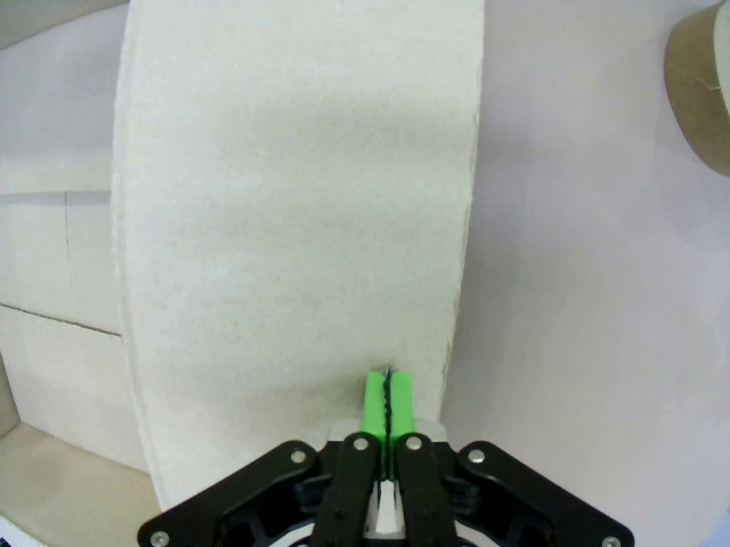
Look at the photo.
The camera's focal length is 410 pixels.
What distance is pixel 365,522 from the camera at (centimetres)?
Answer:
7.8 cm
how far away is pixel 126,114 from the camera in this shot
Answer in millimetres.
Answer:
107 mm
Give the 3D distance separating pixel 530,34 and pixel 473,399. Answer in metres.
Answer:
0.212 m
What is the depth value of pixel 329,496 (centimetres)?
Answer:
8.5 cm
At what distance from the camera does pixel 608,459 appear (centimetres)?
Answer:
24.0 cm
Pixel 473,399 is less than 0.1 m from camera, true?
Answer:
No
